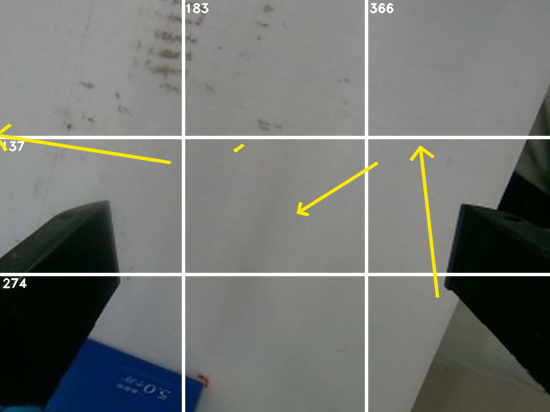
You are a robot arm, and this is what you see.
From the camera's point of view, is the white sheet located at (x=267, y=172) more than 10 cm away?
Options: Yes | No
Yes
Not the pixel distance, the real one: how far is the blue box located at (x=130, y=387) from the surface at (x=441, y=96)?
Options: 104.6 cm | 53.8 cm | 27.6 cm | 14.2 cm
27.6 cm
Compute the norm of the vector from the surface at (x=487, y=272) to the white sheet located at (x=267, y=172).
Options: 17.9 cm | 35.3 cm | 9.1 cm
17.9 cm
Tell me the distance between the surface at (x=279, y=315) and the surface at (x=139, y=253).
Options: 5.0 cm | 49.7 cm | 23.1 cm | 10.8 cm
10.8 cm
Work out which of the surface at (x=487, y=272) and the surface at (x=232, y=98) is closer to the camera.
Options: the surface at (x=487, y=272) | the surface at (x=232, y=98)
the surface at (x=487, y=272)
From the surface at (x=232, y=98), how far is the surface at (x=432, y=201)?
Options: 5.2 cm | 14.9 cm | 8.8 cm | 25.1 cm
14.9 cm
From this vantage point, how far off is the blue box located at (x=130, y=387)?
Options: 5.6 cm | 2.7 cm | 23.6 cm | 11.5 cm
23.6 cm
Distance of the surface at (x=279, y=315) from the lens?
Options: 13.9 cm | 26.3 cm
26.3 cm
